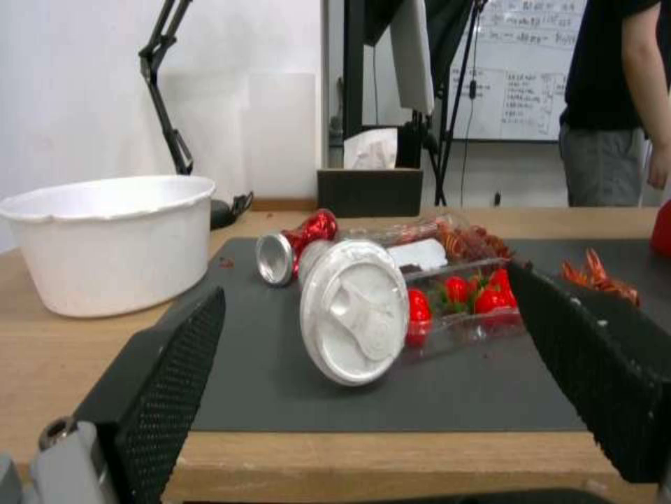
what depth is the cup lid at (354, 311) at
(Unit: millimeters) No need to be exact. 265
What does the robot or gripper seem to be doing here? It seems to be clearing items off the table, with the gripper open around a disposable cup.
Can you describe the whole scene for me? A gripper with two black fingers is open over a wooden table with a dark grey mat. On the mat are a cup with a white lid, a crumpled red can, clear plastic packaging with red strawberry-like items, and reddish crayfish-like pieces, with a white tub to the left. Behind the table are a black stand, a whiteboard with writing and a person in a dark shirt.
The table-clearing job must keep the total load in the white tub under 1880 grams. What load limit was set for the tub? The load in the tub must stay under 1880 grams.
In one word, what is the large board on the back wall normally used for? Writing
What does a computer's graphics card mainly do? It mainly processes and produces the images shown on the screen.
